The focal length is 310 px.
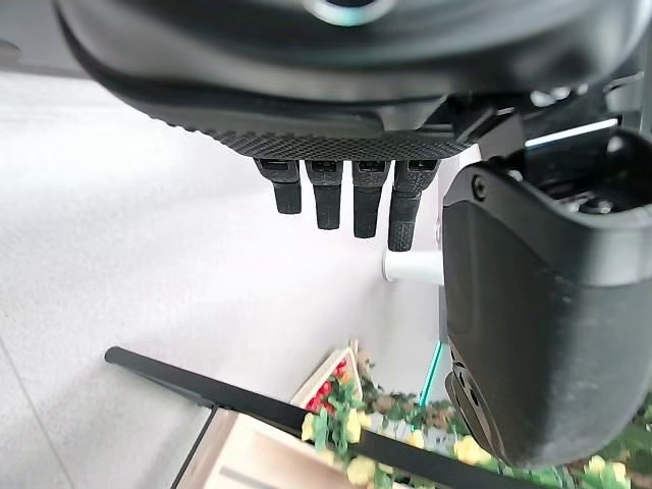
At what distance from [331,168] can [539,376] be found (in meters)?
0.099

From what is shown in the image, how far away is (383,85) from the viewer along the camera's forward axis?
1.89 inches

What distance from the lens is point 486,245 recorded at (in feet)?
0.205

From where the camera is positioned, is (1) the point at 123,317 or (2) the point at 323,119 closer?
(2) the point at 323,119

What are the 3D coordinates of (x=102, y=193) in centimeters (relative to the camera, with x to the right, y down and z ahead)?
(-44.3, -11.5, 57.2)

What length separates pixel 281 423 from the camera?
15.62 inches

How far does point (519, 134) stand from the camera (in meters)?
0.052

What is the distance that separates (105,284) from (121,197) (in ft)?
0.561

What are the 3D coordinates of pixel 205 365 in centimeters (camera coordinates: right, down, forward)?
(-34.1, 27.6, 77.4)

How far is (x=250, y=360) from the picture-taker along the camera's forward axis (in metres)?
0.914

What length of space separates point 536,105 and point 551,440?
65mm

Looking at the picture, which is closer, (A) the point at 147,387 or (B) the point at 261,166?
(B) the point at 261,166

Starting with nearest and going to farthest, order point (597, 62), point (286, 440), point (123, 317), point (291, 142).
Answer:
point (597, 62) → point (291, 142) → point (286, 440) → point (123, 317)

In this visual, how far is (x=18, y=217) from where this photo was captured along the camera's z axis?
1.538 ft

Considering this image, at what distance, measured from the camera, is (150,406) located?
2.138 ft

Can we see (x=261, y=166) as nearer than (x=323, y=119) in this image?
No

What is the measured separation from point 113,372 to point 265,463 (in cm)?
41.1

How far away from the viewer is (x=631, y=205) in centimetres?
5.1

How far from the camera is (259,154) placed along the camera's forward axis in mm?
82

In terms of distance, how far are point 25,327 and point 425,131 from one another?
670 mm

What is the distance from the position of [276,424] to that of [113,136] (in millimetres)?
596

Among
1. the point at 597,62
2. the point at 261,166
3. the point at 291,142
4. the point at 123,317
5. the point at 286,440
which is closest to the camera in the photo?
the point at 597,62

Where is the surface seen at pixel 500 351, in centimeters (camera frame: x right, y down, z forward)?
(3.4, 2.1, 6.6)
